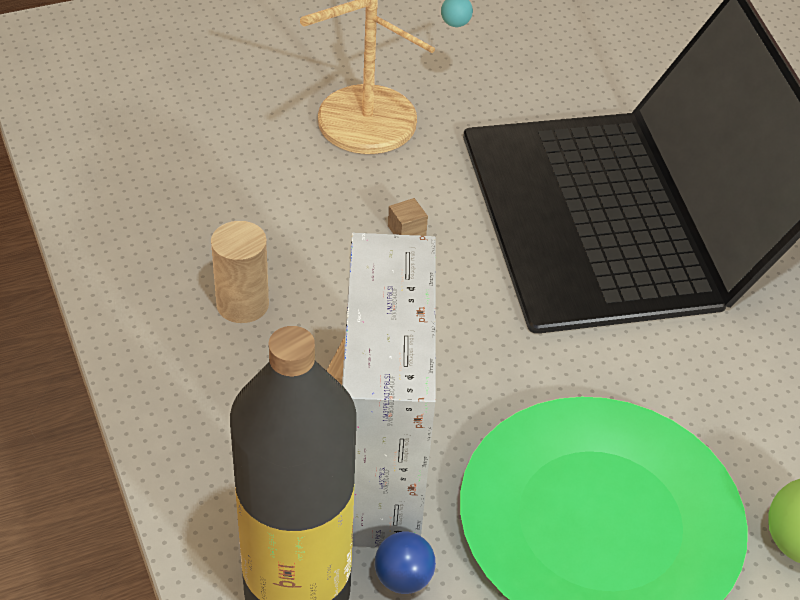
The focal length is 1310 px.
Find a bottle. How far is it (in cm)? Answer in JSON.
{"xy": [294, 475], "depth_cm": 88.6}
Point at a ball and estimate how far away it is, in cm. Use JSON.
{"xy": [405, 562], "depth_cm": 104.8}
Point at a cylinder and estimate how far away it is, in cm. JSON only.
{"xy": [240, 271], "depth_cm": 121.9}
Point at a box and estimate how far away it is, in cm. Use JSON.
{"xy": [390, 380], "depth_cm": 97.2}
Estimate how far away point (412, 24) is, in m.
1.615
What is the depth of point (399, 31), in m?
1.349
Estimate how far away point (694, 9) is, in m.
1.664
